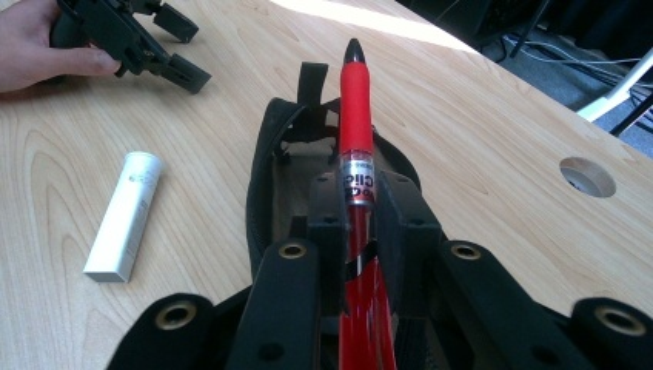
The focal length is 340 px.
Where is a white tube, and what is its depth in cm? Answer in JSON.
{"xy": [111, 258], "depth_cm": 19.6}
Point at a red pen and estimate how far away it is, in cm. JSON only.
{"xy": [365, 327], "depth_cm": 9.4}
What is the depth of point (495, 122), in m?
0.35
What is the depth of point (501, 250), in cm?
25.1
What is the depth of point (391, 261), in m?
0.08
